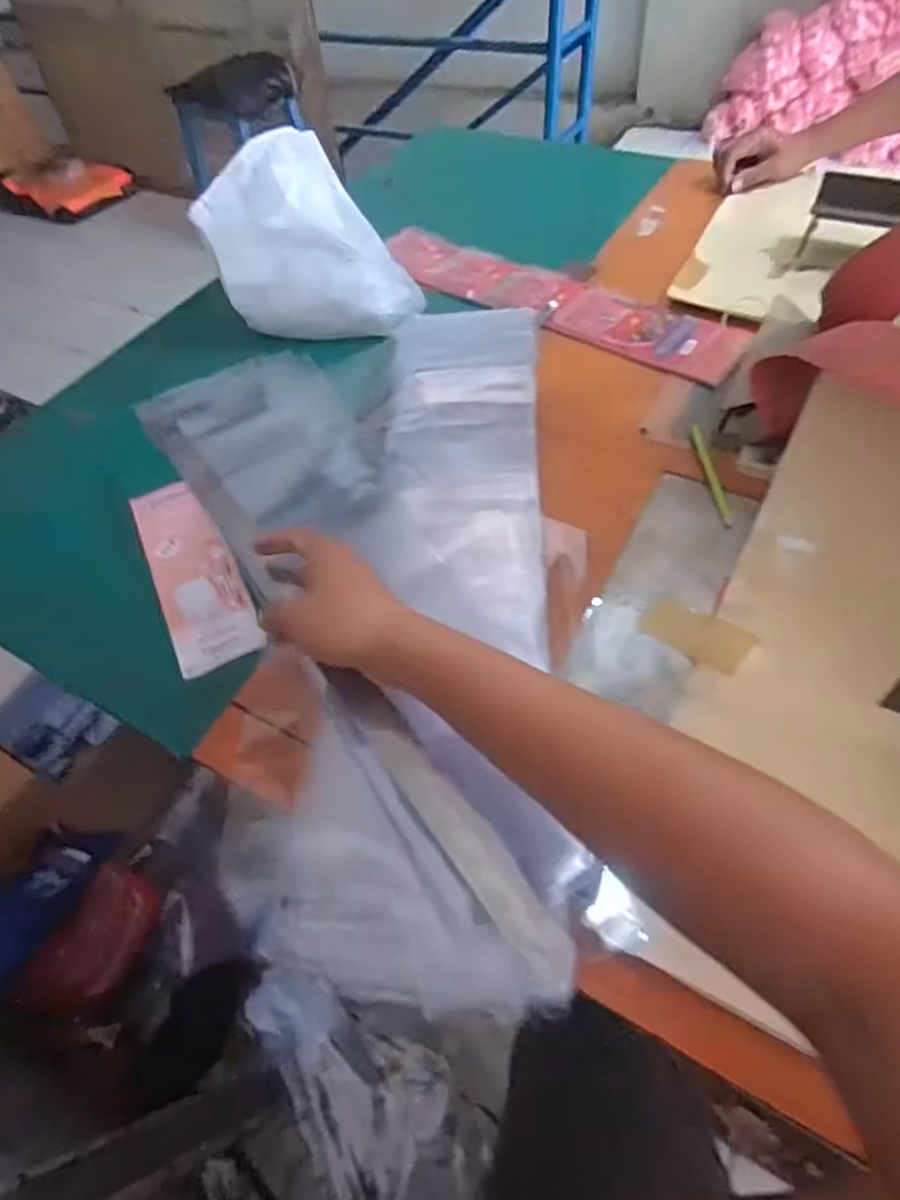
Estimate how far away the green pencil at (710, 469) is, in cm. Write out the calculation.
Edge pixels: (692, 425), (730, 528)
Physical size parallel to the image plane ≈ 10.5 cm
Size in the image = √((730 - 692)² + (528 - 425)²) = 110 px
Focal length ≈ 640 px
Depth = focal length · physical size / size in the image = 640 · 10.5 / 110 = 61.1 cm
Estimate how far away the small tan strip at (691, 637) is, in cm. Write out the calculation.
Edge pixels: (643, 611), (748, 658)
Physical size parallel to the image plane ≈ 9.2 cm
Size in the image = √((748 - 643)² + (658 - 611)²) = 115 px
Depth = focal length · physical size / size in the image = 640 · 9.2 / 115 = 51.2 cm
